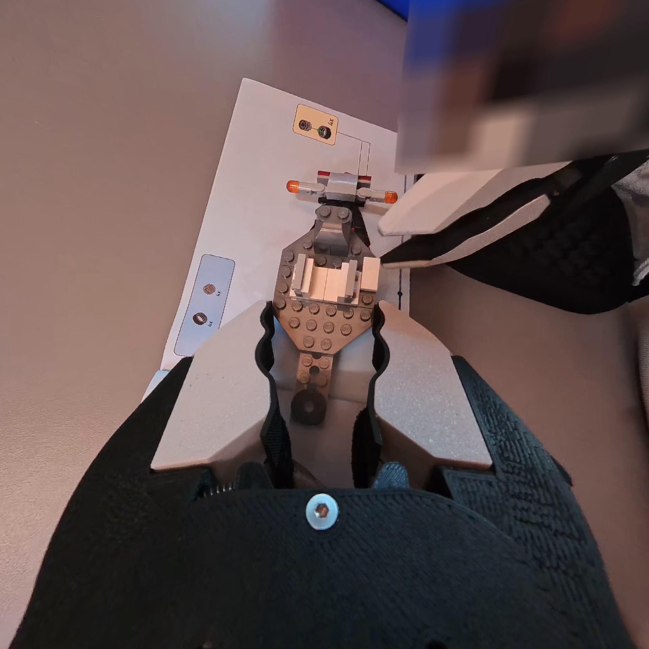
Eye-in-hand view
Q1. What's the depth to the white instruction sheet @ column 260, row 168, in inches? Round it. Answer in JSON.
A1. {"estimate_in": 7}

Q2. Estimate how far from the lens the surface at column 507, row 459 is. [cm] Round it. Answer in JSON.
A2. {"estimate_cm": 6}

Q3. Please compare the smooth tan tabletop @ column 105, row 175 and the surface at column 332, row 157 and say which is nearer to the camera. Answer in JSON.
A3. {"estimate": "smooth tan tabletop @ column 105, row 175"}

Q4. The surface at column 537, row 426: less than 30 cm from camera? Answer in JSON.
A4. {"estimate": true}

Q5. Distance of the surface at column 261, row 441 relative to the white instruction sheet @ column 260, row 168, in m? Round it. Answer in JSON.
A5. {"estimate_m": 0.16}

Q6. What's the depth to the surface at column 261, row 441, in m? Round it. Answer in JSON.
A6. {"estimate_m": 0.07}

